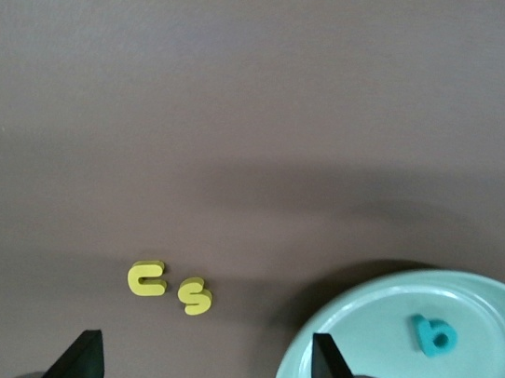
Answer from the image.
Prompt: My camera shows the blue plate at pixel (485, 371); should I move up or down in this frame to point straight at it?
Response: down

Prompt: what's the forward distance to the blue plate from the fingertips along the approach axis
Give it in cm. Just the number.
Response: 9.0

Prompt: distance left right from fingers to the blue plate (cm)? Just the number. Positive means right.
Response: 19.7

